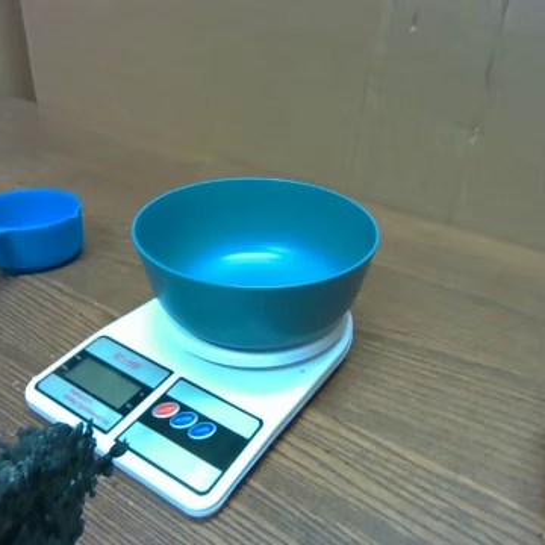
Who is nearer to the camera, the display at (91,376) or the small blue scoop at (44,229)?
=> The display.
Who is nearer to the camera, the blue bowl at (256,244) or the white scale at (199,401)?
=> The white scale.
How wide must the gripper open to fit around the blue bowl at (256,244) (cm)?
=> 13.4 centimeters.
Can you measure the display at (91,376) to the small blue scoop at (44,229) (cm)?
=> 17.7 centimeters.
